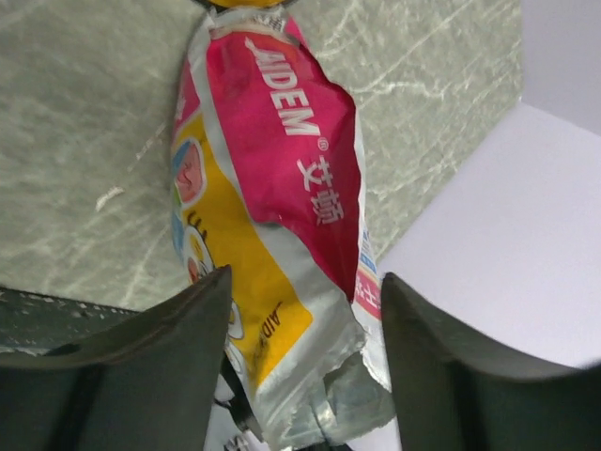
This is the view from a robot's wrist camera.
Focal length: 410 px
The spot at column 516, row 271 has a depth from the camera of 0.774 metres.
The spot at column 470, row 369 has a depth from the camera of 0.061 metres.
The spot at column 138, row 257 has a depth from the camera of 0.464 metres.
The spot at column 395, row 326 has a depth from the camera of 0.114 metres.
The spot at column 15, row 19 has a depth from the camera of 0.283 metres.
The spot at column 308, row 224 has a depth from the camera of 0.230 metres.
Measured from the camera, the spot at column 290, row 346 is 0.223 metres away.
